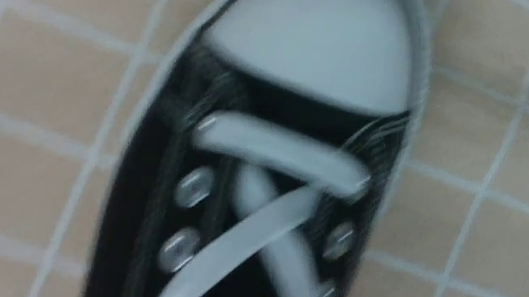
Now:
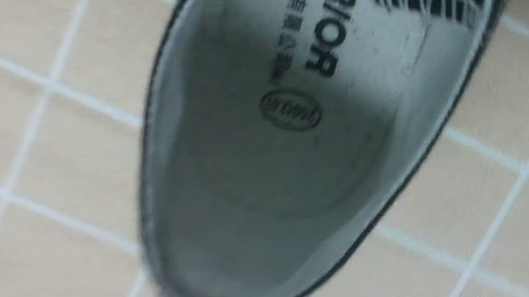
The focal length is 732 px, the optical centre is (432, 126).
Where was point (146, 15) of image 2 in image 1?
out of view
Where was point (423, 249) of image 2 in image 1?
out of view
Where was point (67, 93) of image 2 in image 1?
out of view
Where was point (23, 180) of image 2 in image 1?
out of view
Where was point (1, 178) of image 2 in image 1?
out of view
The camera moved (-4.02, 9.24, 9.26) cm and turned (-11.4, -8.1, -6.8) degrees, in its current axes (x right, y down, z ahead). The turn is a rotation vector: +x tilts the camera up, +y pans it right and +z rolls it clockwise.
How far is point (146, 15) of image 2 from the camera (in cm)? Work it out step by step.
Same point in image 1: out of view, so can't triangulate
Depth ≈ 21.9 cm
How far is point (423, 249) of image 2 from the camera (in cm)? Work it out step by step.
Same point in image 1: out of view, so can't triangulate
Depth ≈ 24.4 cm
